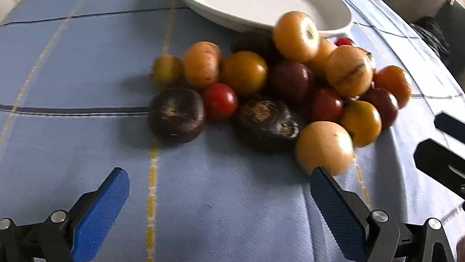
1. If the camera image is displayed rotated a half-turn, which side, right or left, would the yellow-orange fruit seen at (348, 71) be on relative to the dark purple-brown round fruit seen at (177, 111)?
Left
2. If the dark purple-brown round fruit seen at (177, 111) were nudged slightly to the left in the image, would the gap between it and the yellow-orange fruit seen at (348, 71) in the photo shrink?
No
